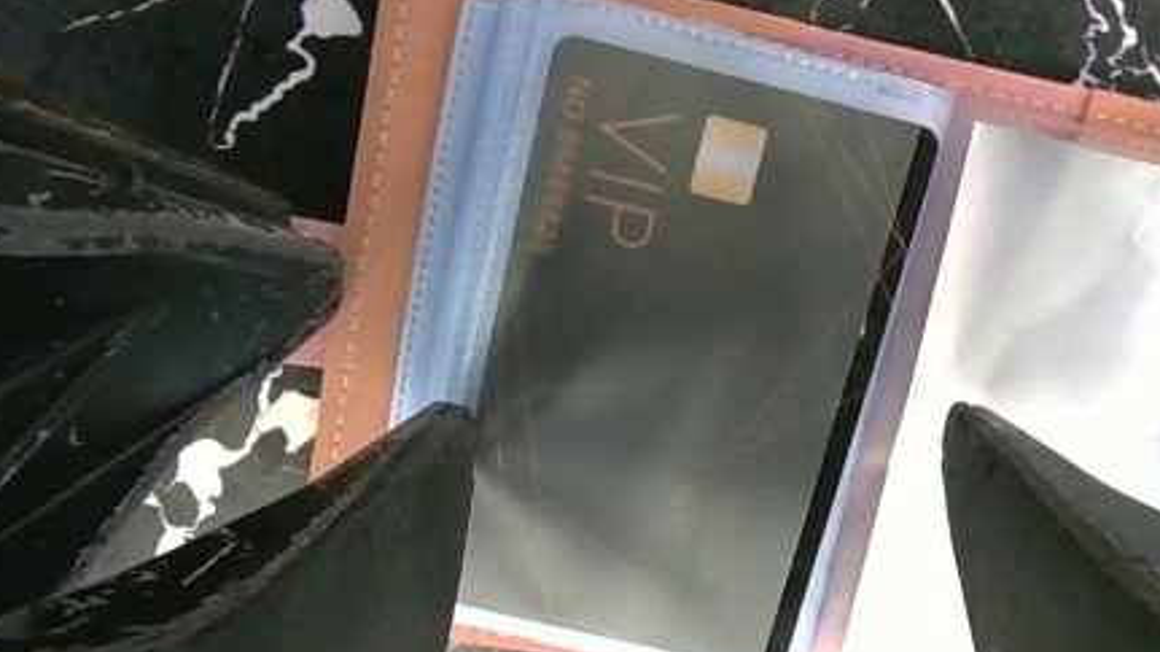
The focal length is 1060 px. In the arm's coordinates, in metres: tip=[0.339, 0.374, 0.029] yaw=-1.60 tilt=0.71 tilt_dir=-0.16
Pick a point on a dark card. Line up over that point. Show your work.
Dark card: at (717, 224)
Going straight down, the gripper lands at: (708, 430)
Gap right in the picture ≈ 0.001 m
Gap up in the picture ≈ 0.030 m
Picture right, in the arm's axes = (cos(yaw), sin(yaw)) = (cos(-1.60), sin(-1.60)) = (-0.029, -1.000)
Picture up, in the arm's axes = (-sin(yaw), cos(yaw)) = (1.000, -0.029)
Move = gap right × picture right + gap up × picture up = 0.001 × (-0.029, -1.000) + 0.030 × (1.000, -0.029) = (0.030, -0.002) m
New position = tip + move = (0.339, 0.374) + (0.030, -0.002) = (0.369, 0.372) m
Length of the move = √(0.030² + (-0.002)²) = 0.030 m
Lined up before moving (within 0.02 m)? 0.030 ≥ 0.02, so no
